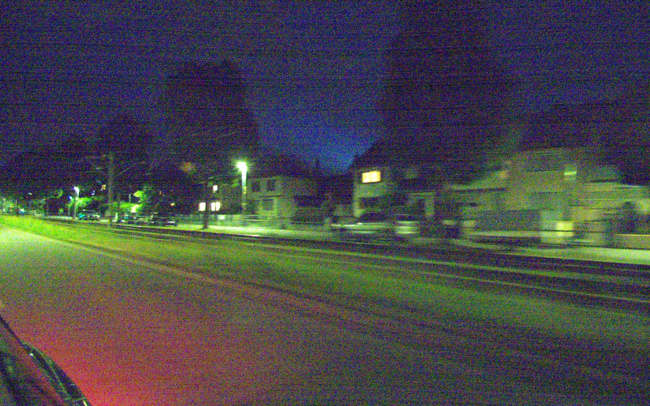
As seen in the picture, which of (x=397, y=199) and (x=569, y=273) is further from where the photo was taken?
(x=397, y=199)

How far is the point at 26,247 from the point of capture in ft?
41.4

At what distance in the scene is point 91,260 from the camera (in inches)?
373

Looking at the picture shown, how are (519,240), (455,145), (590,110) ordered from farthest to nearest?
(590,110) → (455,145) → (519,240)

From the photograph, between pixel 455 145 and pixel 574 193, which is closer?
pixel 455 145

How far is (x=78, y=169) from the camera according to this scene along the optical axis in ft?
186

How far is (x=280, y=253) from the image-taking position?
11.5 metres

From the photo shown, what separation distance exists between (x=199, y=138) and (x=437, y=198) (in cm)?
1978

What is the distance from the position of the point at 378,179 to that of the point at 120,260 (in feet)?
90.6

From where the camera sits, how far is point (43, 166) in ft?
213

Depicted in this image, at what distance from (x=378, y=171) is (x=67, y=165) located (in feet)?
158

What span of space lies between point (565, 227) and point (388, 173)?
22.8 meters

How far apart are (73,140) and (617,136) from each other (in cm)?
7498

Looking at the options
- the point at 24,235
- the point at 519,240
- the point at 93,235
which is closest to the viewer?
the point at 519,240

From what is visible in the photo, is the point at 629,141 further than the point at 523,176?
Yes

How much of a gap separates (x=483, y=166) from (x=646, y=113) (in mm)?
43551

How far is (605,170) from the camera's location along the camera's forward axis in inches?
864

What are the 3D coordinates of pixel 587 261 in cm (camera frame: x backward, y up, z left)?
(-937, -161, -743)

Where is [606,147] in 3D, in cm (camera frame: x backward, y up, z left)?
(-2277, 359, -1933)

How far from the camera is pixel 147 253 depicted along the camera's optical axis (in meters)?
9.64

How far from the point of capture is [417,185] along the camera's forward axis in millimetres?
29728

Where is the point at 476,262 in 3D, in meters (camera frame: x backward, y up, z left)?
(-9.53, -1.67, -4.42)

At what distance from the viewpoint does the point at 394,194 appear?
95.3 ft
